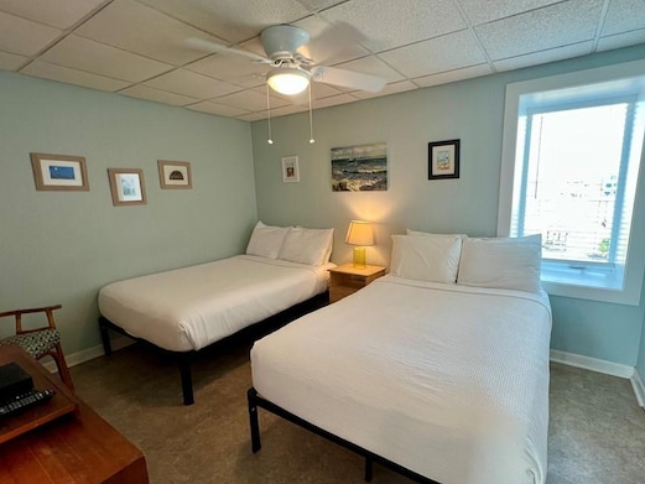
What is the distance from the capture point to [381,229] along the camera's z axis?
11.4 feet

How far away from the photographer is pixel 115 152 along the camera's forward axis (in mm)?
3289

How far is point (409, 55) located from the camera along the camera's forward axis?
227 cm

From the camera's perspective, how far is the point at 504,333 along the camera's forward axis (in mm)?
1665

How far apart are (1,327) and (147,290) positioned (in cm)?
104

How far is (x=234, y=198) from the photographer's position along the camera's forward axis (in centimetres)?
435

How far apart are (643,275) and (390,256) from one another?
2055 millimetres

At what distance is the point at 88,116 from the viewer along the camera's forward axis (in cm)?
310

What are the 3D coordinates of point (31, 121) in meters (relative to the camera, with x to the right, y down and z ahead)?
(-2.29, -0.95, 2.81)

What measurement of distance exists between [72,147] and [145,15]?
68.8 inches

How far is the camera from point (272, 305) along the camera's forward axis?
2.96 m

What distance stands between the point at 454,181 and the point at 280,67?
1.85 meters

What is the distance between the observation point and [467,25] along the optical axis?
1.85m

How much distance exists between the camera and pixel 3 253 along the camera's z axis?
2736mm

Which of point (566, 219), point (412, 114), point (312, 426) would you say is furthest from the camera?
point (412, 114)

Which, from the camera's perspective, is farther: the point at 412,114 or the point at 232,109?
the point at 232,109

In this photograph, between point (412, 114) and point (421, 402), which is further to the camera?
point (412, 114)

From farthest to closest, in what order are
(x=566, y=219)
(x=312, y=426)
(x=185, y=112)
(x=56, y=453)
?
(x=185, y=112), (x=566, y=219), (x=312, y=426), (x=56, y=453)

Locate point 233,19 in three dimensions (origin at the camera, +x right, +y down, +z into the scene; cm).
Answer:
(-47, -120, 182)

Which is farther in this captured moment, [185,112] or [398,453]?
[185,112]

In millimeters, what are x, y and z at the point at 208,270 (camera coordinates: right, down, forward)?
(-1199, 311, 3601)

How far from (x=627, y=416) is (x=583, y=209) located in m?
1.54

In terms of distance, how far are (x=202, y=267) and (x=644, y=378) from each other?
3981 mm
